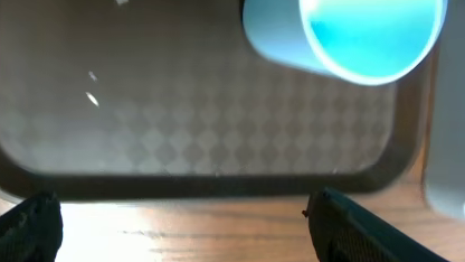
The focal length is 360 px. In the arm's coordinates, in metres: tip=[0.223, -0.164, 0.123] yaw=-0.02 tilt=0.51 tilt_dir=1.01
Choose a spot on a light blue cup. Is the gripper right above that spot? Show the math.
Light blue cup: pixel (348, 0)
Where the gripper would land: (121, 131)
Offset right in the image ≈ 0.125 m
Offset up in the image ≈ 0.080 m
Image right, in the arm's axes = (cos(yaw), sin(yaw)) = (cos(-0.02), sin(-0.02)) = (1.000, -0.020)
Image up, in the arm's axes = (-sin(yaw), cos(yaw)) = (0.020, 1.000)
Move = offset right · image right + offset up · image up = 0.125 · (1.000, -0.020) + 0.080 · (0.020, 1.000) = (0.127, 0.077) m
Goal = tip + move = (0.223, -0.164) + (0.127, 0.077) = (0.350, -0.087) m
Length of the move = √(0.127² + 0.077²) = 0.149 m
Lined up (within 0.02 m)? 0.149 ≥ 0.02, so no
